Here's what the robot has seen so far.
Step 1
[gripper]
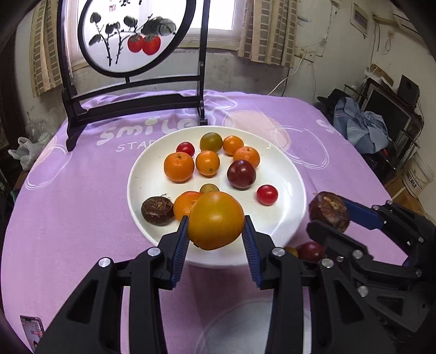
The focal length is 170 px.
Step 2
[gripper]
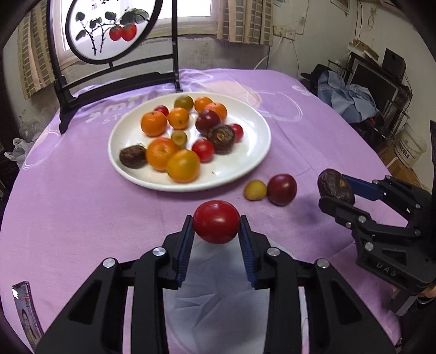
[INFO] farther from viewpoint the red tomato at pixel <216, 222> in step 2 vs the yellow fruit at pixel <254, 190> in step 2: the yellow fruit
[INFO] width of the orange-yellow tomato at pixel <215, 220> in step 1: 4 cm
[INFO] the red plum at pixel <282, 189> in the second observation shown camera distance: 18 cm
